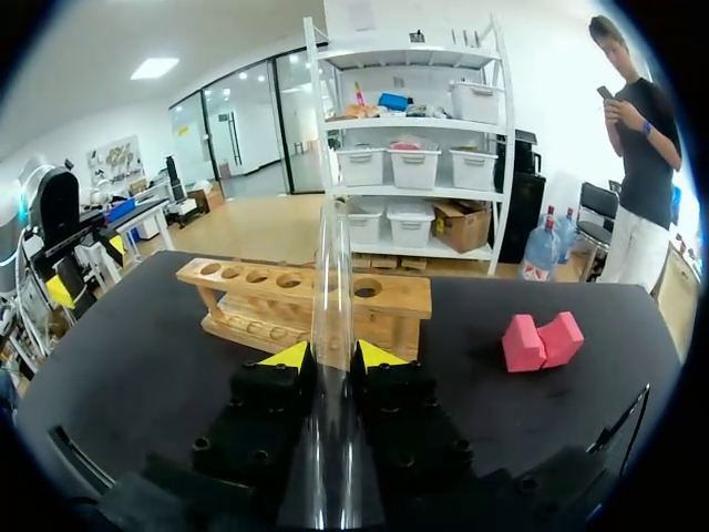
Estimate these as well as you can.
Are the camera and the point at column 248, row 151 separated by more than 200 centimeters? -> Yes
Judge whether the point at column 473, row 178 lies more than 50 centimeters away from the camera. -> Yes
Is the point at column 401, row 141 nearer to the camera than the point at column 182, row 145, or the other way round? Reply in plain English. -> Looks like the point at column 401, row 141.
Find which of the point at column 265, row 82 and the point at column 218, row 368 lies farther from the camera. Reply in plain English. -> The point at column 265, row 82 is farther.
